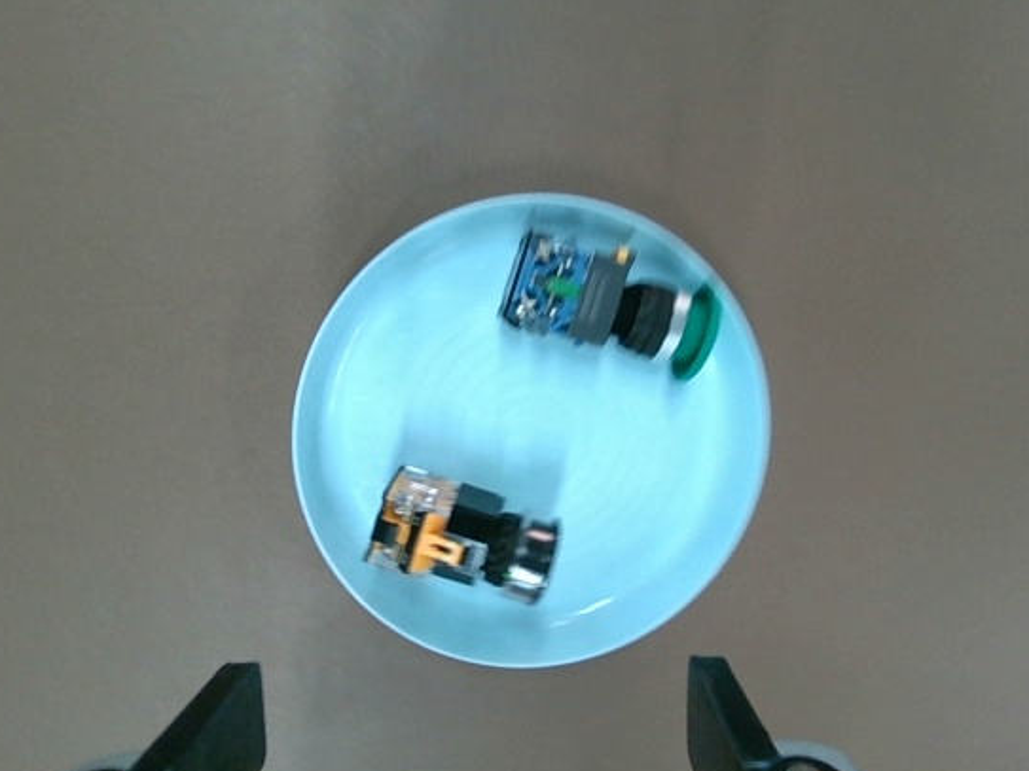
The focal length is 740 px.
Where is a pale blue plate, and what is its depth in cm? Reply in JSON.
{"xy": [647, 461], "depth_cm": 30.6}
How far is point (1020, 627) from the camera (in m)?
0.348
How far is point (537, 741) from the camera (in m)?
0.319
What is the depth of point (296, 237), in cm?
27.4
